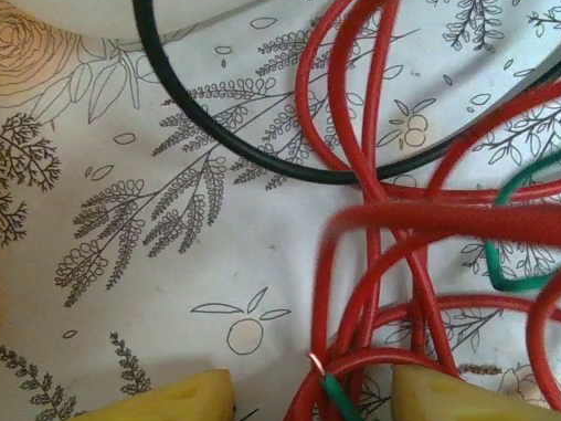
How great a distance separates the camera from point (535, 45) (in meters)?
0.111

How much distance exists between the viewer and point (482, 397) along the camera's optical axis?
0.071 m

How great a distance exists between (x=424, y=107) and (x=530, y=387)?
7.0 cm

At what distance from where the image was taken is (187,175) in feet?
0.356

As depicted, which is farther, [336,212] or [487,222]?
[336,212]

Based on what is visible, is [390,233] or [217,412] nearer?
[217,412]

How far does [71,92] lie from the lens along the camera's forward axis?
0.116 metres

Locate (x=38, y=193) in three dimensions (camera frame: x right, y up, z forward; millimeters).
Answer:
(-60, 4, 110)

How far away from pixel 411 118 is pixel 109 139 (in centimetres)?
7.7

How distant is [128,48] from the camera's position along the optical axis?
0.119m

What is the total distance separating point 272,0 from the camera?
119 millimetres

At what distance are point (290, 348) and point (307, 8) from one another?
0.089 metres

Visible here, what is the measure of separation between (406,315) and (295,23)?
0.265ft

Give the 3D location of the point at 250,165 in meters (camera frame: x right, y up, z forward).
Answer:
(-0.007, 0.011, 0.108)

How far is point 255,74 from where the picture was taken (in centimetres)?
11.4

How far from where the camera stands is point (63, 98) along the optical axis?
11.6 cm

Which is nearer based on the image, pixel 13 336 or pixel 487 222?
pixel 487 222
